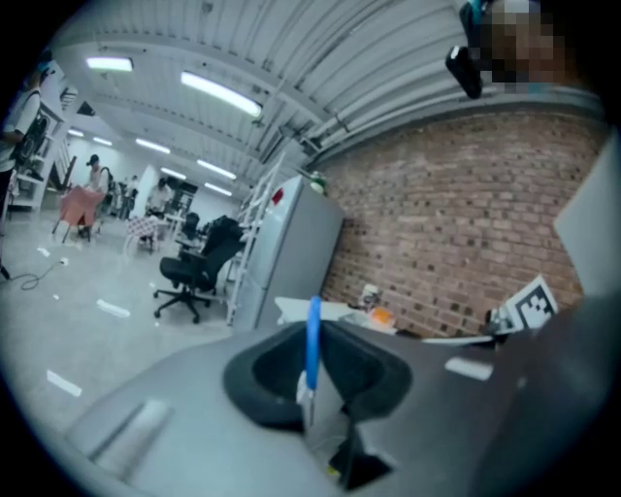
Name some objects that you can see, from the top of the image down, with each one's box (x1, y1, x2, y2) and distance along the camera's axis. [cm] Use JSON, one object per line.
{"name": "gray refrigerator", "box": [233, 177, 344, 332], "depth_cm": 102.0}
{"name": "black office chair", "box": [180, 213, 200, 240], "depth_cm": 374.3}
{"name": "black office chair", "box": [154, 226, 244, 323], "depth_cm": 111.8}
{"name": "orange object", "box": [371, 307, 396, 327], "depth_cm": 73.0}

